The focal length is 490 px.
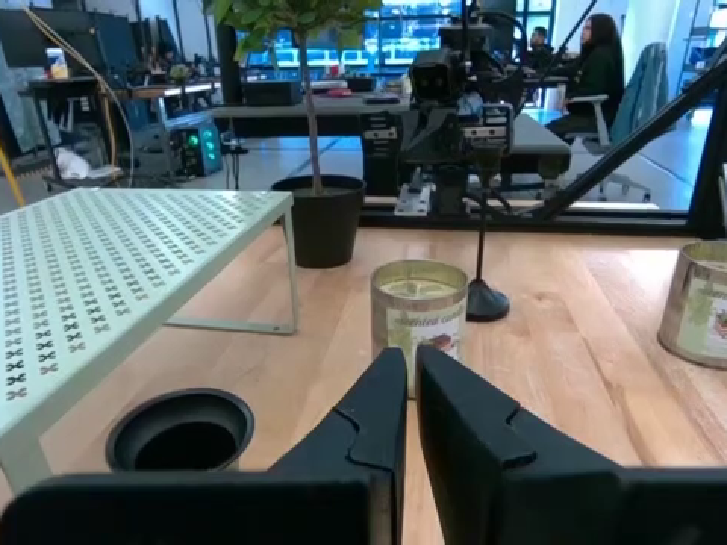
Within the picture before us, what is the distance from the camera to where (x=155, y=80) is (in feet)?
13.003

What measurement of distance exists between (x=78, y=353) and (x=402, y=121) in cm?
43.4

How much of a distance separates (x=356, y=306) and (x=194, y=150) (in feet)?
12.521

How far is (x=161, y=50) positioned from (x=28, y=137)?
131.2cm

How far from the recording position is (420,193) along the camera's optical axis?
0.878 m

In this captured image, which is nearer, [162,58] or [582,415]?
[582,415]

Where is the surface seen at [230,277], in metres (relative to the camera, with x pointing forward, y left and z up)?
(0.611, 0.165, -0.007)

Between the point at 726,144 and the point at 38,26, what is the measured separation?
13.933ft

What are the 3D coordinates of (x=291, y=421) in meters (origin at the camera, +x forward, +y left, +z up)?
(0.365, 0.054, -0.112)

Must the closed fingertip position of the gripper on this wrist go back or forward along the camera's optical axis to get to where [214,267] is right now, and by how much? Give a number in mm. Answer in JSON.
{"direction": "forward", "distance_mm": 199}

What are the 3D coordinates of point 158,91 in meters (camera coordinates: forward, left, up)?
(3.673, 1.545, 1.361)

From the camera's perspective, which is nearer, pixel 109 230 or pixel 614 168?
pixel 109 230

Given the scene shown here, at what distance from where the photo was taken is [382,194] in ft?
3.687

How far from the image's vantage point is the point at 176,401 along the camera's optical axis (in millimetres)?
126

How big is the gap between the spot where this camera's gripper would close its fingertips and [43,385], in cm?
15.2

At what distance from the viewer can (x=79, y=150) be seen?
3637 mm

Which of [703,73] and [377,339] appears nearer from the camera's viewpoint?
[377,339]

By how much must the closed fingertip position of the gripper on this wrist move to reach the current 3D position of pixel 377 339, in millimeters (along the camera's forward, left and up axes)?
(273, -2, -32)

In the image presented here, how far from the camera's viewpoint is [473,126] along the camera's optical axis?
1.737ft

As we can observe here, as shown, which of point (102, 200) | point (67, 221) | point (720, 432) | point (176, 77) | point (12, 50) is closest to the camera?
point (720, 432)

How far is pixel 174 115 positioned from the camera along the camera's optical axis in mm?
4315

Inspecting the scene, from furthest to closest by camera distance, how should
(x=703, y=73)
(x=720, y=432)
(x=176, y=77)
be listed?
(x=176, y=77), (x=703, y=73), (x=720, y=432)

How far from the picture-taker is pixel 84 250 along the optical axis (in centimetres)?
32.0

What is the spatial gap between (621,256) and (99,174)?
3.714m

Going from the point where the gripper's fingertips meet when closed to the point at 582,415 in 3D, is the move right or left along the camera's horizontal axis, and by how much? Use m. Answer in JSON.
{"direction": "right", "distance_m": 0.154}

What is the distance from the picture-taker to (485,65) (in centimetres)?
56.3

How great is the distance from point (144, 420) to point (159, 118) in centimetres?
402.8
